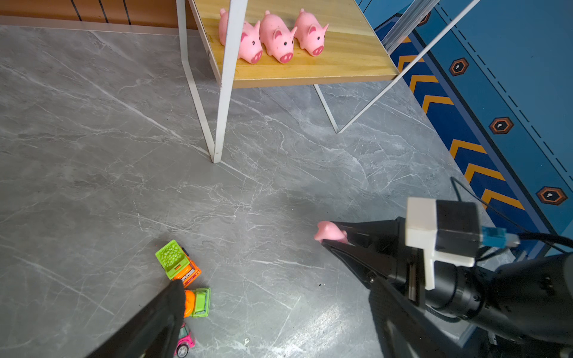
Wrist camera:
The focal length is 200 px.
The gap from the gripper tips to the plump pig at (277, 39) is around 22 centimetres.
